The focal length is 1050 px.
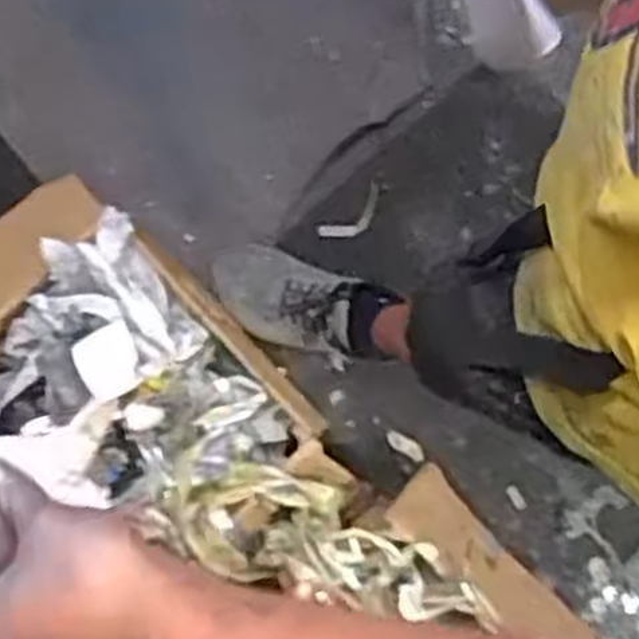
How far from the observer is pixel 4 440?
1135 mm

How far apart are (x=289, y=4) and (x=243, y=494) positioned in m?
0.679

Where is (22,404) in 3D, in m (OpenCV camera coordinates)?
(-0.311, 0.085, 1.148)

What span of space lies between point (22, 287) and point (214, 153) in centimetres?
33.9

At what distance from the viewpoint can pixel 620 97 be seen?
0.403 meters

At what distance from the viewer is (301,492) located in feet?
3.905

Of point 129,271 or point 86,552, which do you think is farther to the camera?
point 129,271

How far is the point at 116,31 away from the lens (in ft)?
4.780

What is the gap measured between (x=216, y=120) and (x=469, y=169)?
355mm

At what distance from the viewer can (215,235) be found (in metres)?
1.419

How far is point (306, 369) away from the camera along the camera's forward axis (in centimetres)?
142.5

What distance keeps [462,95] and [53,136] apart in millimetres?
561

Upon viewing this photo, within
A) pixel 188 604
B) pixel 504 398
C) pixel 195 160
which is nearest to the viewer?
pixel 188 604

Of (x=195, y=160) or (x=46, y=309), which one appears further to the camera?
(x=195, y=160)

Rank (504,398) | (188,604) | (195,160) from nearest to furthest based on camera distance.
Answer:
(188,604) < (504,398) < (195,160)

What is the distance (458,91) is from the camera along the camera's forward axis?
139.6cm

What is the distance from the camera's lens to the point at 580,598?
1.376 meters

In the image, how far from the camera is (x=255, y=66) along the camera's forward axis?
1443 mm

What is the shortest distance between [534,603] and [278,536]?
377mm

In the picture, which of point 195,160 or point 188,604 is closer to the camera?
point 188,604

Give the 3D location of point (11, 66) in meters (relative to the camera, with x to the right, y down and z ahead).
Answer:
(-0.429, -0.353, 1.449)

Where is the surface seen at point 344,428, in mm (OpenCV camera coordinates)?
(34, 138, 1405)

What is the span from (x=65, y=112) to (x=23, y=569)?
39.89 inches
